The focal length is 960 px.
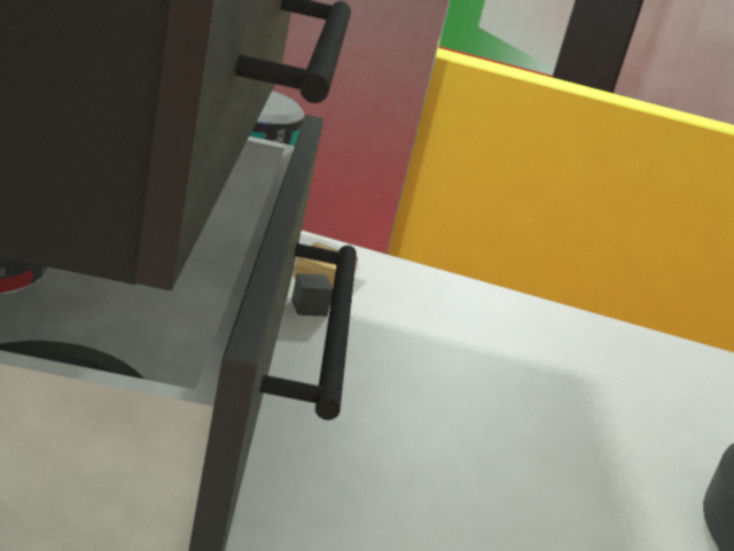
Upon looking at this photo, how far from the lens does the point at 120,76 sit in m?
0.281

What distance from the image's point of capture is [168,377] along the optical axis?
0.501 m

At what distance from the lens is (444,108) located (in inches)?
77.48

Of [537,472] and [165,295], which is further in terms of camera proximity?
[165,295]

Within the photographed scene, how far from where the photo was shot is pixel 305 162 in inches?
20.08

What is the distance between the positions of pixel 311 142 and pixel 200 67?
26.7cm

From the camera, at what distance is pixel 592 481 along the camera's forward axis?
0.534 metres

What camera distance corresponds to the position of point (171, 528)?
1.149 ft

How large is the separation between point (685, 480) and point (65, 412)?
374 mm

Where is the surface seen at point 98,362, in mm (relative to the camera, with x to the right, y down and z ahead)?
(-129, 41, 457)

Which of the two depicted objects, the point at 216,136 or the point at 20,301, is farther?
the point at 20,301

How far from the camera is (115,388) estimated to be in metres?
0.326

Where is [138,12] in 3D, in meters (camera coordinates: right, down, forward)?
(-0.065, -0.075, 0.273)

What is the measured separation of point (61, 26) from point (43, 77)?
16 mm

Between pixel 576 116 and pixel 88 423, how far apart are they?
1.712 meters

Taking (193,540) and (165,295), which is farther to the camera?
(165,295)

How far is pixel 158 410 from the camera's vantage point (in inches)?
12.95

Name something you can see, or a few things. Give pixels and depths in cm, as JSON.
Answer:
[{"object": "block", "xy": [312, 294], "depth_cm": 63.1}]
